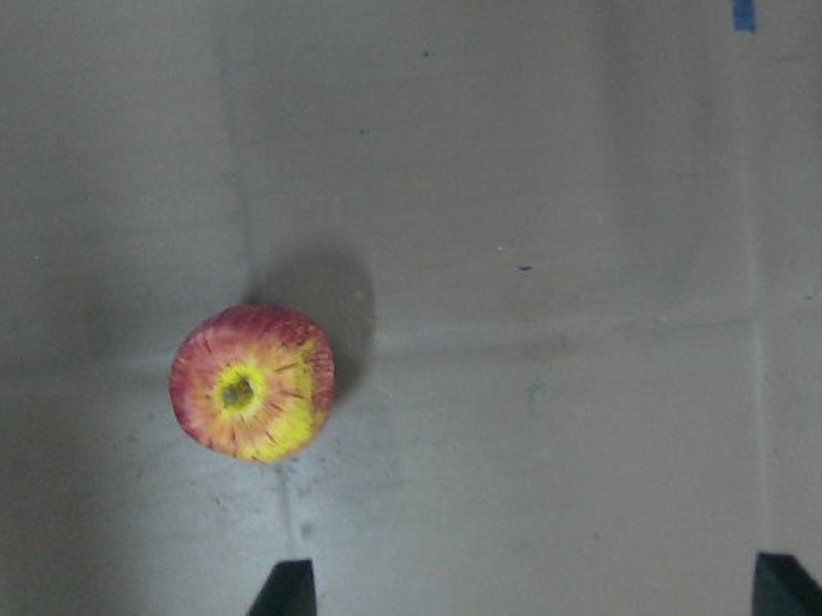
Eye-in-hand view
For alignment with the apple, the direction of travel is left.
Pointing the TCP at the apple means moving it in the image up.
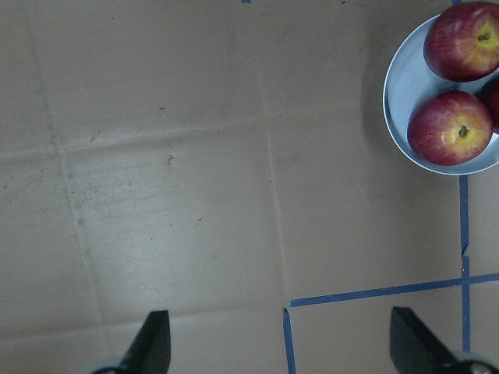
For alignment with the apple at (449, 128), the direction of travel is right.
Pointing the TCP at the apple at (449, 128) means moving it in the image up.
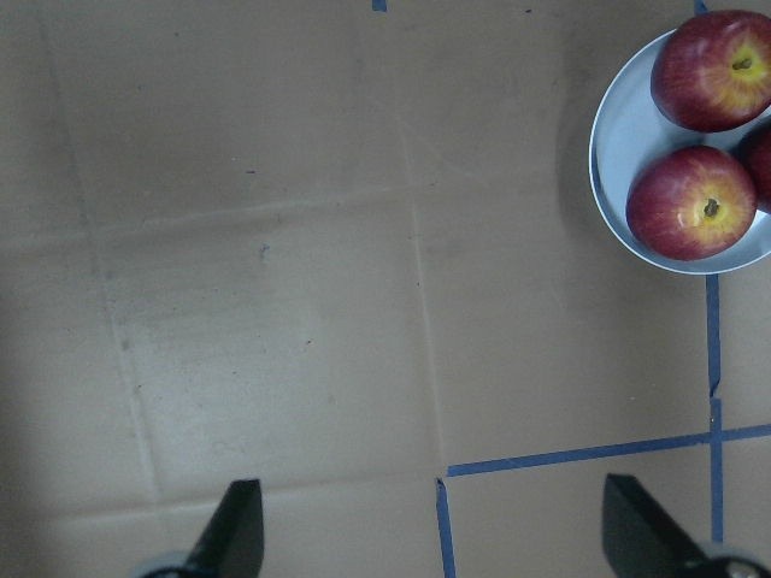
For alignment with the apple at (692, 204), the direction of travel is right.
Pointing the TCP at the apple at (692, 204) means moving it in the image up.
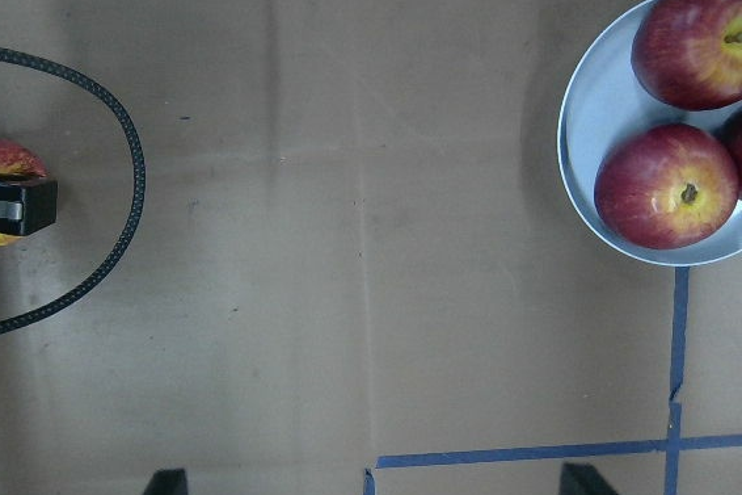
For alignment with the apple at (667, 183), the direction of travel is right.
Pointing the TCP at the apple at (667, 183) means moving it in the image up.
